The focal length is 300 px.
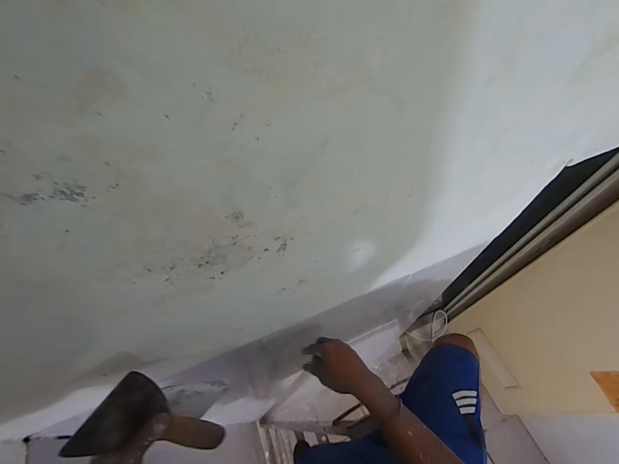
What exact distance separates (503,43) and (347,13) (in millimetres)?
129

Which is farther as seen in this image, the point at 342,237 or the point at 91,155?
the point at 342,237

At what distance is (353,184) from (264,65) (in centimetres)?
13.5

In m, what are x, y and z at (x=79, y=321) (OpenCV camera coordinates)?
(-0.196, 0.076, 0.262)

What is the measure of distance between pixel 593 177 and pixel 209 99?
129.2cm

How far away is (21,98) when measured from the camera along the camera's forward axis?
123mm

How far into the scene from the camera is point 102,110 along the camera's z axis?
0.14m

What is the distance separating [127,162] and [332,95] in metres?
0.12

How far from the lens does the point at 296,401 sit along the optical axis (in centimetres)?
204.4

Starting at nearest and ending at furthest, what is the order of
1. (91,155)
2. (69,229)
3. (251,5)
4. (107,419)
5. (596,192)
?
(251,5) < (91,155) < (69,229) < (107,419) < (596,192)

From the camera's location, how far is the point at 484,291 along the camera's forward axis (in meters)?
1.73

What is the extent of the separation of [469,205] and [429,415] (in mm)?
488

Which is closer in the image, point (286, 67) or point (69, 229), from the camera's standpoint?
point (286, 67)

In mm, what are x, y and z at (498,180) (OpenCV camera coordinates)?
(243, -67, 379)

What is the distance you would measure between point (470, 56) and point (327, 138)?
0.11 meters

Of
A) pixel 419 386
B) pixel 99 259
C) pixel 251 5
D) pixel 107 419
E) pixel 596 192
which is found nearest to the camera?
pixel 251 5

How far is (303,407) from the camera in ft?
6.63

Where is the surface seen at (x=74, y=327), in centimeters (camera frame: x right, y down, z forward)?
(-20.3, 8.2, 26.5)

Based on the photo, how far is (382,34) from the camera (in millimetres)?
160

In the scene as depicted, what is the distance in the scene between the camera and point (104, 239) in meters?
0.20

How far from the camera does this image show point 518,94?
0.24 metres

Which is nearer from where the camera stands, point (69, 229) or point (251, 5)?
point (251, 5)

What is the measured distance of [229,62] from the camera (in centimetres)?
14.2
